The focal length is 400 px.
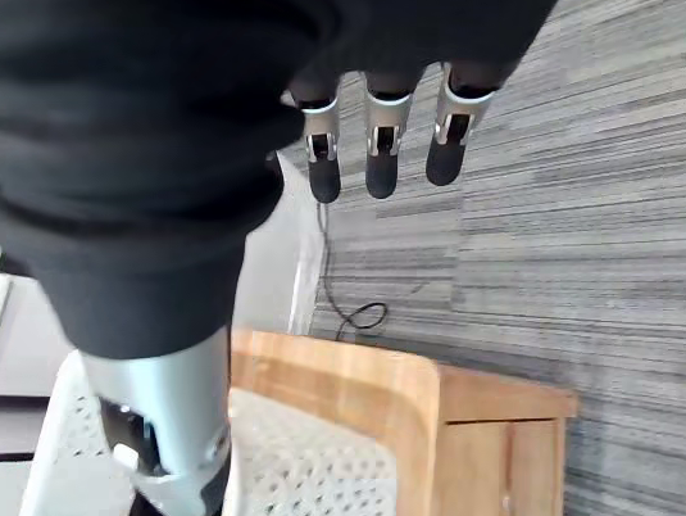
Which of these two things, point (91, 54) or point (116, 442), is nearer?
point (91, 54)

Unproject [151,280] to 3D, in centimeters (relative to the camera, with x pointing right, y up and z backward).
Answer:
(-3.0, -0.3, -6.1)

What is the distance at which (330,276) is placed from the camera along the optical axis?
1094mm

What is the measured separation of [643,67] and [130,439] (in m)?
0.902

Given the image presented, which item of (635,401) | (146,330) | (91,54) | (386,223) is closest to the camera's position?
(91,54)

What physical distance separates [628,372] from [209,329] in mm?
726

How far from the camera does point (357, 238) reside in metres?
1.057

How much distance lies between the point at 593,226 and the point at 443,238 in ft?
0.873

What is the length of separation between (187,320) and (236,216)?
22 mm

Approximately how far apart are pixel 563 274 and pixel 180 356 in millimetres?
752

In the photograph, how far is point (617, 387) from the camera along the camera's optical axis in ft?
2.061

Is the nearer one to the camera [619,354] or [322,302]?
[619,354]

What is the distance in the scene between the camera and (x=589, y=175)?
28.56 inches

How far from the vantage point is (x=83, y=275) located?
5.8cm

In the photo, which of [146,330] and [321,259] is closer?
[146,330]

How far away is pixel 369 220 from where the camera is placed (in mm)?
1042

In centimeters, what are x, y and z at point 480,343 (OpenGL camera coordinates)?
(25.3, -15.9, -76.6)

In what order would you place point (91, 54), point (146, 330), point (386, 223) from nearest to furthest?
1. point (91, 54)
2. point (146, 330)
3. point (386, 223)

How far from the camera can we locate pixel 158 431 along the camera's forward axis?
8.1 cm

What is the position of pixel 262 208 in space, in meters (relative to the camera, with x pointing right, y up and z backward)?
(-0.013, 0.008, -0.064)

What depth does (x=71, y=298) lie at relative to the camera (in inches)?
2.42

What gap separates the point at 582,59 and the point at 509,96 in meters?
0.130

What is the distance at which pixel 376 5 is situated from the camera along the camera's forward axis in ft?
0.223
